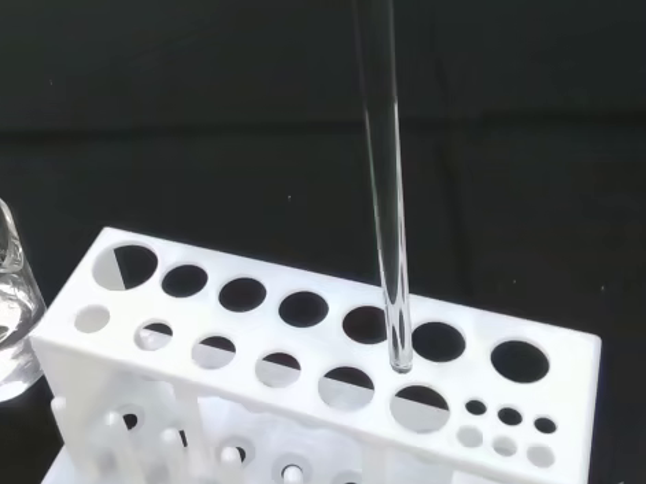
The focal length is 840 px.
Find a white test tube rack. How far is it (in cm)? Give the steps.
Location: (276, 381)
Edge pixels: (40, 359), (598, 359)
Size in the image = 598 - 40 = 558 px
Actual size ~ 23.5 cm
Distance = focal length * actual size / size in the image = 840 * 23.5 / 558 = 35.4 cm
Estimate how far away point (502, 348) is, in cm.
44.3
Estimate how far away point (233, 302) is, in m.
0.425
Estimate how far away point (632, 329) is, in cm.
44.6
